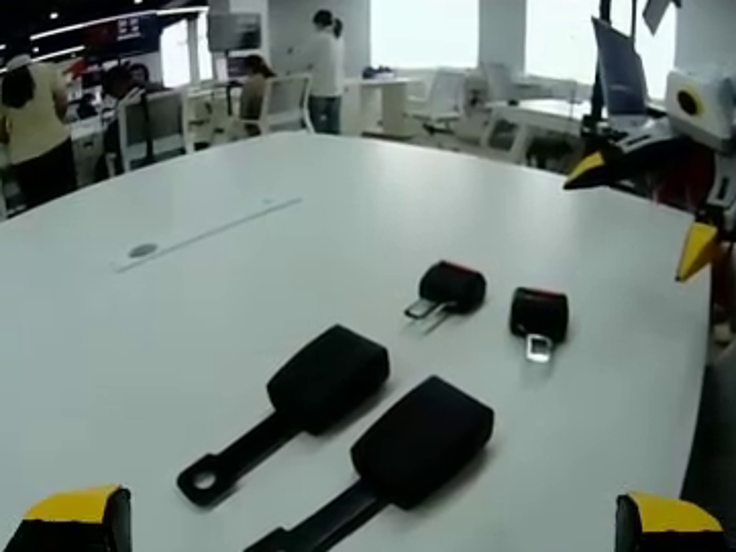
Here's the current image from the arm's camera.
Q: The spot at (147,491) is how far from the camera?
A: 210 mm
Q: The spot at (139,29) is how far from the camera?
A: 4808 mm
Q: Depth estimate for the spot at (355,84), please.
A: 3747 mm
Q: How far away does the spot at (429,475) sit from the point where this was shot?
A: 205 mm
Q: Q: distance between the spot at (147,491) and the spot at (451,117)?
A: 3516 mm
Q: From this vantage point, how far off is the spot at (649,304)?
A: 370 mm
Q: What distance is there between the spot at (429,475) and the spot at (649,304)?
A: 310 mm
